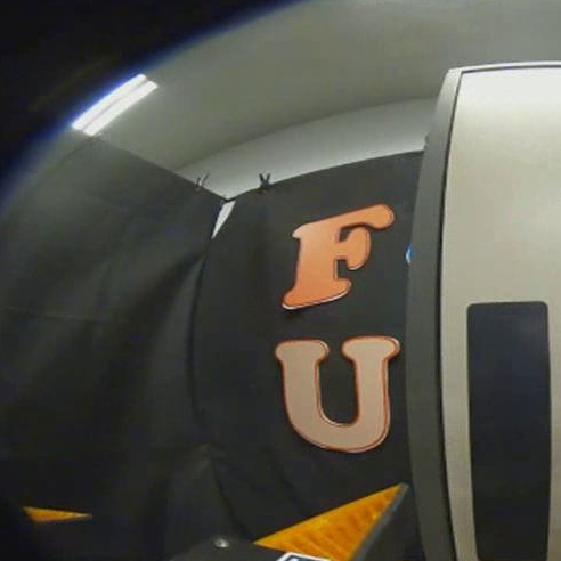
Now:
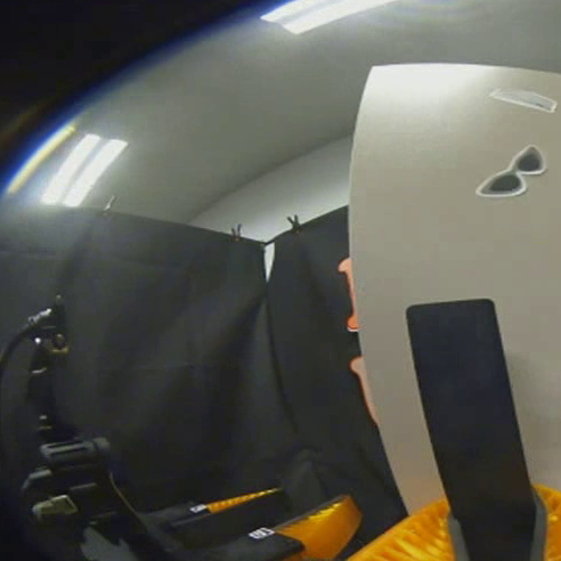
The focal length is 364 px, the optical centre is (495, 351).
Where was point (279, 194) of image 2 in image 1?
[252, 153]
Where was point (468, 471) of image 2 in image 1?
moved
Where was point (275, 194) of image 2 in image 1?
[247, 152]
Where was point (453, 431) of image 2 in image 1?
moved
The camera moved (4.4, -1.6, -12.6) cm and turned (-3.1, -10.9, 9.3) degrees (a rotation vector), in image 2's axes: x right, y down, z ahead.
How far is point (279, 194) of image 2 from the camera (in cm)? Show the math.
Same point in image 1: (252, 153)
Lens distortion: too large to triangulate
Depth: about 123.7 cm
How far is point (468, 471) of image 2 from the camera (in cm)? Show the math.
Same point in image 1: it moved, so can't triangulate
Depth: about 10.6 cm
